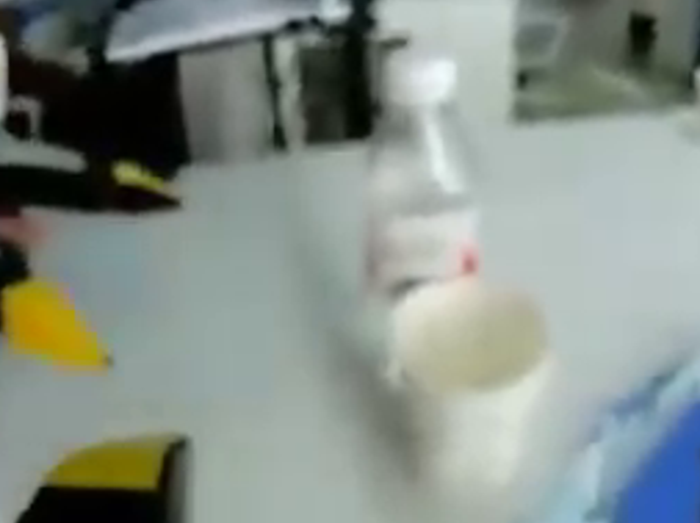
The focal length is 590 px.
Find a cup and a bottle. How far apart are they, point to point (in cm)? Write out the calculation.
Cup: pixel (471, 358), depth ≈ 27.0 cm
Bottle: pixel (421, 178), depth ≈ 25.6 cm
Difference in the image plane ≈ 8.8 cm
Depth difference = 27.0 - 25.6 = 1.4 cm
Straight-line distance = √(difference in the image plane² + depth difference²) = √(8.8² + 1.4²) = 8.9 cm
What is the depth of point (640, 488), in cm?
23.1
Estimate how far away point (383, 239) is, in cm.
26.7
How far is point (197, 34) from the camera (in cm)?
56.5
